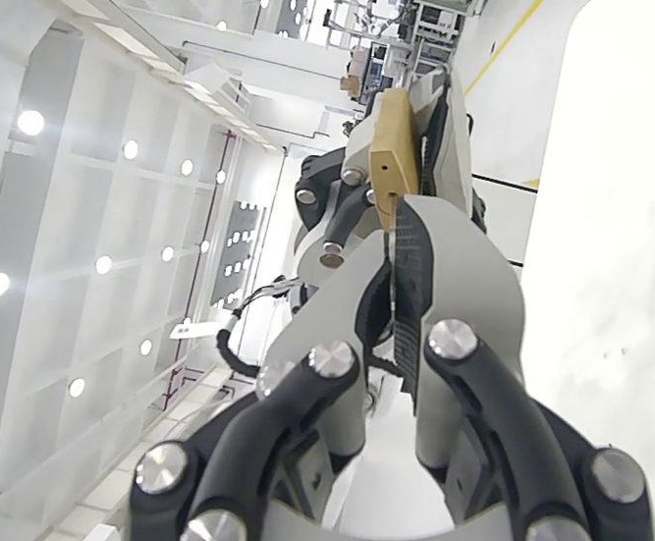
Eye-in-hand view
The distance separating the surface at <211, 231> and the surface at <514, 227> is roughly 516 cm.
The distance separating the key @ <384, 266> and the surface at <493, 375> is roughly 4 cm.
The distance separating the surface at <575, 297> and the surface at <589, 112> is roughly 18 cm.
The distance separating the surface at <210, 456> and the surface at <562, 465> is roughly 5 cm.
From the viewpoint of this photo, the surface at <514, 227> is 200 cm away.
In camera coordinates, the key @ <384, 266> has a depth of 11 cm.
